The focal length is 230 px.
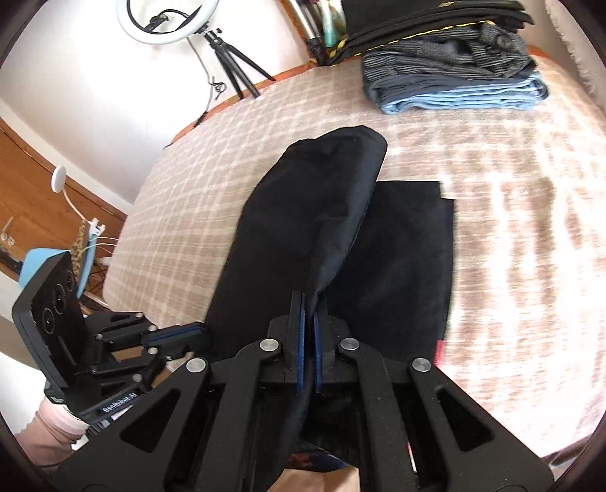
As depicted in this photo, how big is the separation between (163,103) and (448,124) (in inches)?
31.26

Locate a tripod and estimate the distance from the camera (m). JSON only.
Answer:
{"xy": [222, 52], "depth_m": 0.358}

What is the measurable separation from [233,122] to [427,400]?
0.53 m

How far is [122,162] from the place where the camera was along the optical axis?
0.90m

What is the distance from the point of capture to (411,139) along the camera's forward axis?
21.3 centimetres

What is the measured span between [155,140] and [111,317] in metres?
0.87

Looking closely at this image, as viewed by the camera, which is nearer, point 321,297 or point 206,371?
point 206,371

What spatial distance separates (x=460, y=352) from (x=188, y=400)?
0.532 feet

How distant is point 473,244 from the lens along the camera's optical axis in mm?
147

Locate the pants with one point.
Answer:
(314, 211)

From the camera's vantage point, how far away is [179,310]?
0.889 feet

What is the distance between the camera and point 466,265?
0.14m

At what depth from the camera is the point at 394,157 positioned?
8.42 inches

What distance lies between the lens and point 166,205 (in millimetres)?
430

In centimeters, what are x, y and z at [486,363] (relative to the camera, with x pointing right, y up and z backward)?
(12.6, -8.5, -10.7)

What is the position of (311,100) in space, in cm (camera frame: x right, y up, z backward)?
(1.0, 23.3, -33.4)

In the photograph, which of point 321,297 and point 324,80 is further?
point 324,80

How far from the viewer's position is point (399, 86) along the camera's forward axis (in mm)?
202

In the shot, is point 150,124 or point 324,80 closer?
point 324,80
